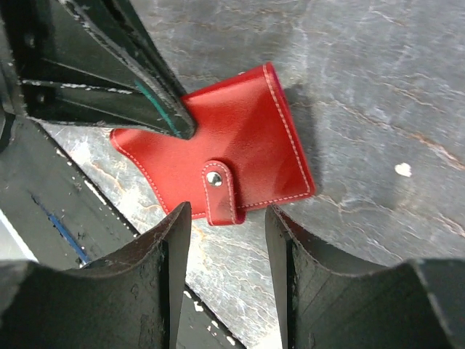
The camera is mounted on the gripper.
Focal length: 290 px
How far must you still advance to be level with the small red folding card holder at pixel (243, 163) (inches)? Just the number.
1

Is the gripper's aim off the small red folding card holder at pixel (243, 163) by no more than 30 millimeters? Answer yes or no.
Yes

